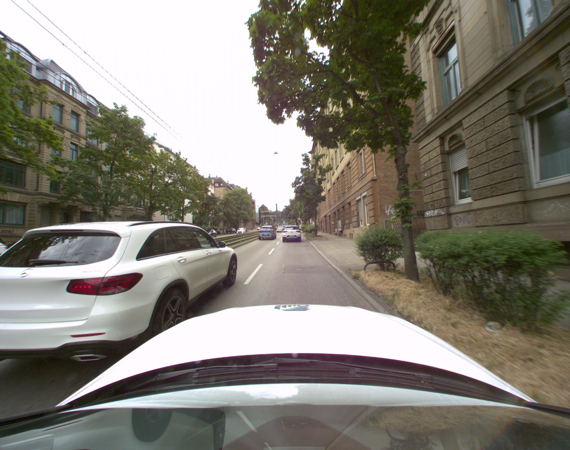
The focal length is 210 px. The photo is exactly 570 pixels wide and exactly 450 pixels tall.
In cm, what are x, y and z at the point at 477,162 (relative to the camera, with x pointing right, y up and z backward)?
(522, 168, -591)

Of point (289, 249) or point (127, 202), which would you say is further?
point (127, 202)

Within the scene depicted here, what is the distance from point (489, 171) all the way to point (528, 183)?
0.86 meters

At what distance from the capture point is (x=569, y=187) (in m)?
4.04

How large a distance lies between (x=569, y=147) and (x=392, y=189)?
29.9ft

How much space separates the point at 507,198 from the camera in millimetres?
5150

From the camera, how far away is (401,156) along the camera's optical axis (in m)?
4.70

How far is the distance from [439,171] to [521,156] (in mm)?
2517

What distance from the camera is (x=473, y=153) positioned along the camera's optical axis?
6.04m

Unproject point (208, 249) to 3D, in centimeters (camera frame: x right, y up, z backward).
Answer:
(-159, -51, -420)

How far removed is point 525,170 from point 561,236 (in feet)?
5.58

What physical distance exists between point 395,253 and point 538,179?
346 centimetres

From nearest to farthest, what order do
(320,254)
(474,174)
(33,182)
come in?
(474,174) < (320,254) < (33,182)

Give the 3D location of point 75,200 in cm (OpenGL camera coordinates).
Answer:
(-1941, 210, -1935)

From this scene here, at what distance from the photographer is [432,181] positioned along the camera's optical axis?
25.7ft

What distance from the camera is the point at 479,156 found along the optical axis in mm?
5823

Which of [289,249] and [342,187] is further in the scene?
[342,187]

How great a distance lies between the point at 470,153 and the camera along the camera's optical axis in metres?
6.14

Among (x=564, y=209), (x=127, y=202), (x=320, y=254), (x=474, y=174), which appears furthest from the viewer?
(x=127, y=202)

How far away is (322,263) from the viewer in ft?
28.5

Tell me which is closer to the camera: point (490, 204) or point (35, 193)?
point (490, 204)

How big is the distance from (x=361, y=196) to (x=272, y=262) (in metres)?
9.58

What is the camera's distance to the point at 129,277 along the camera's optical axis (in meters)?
2.18
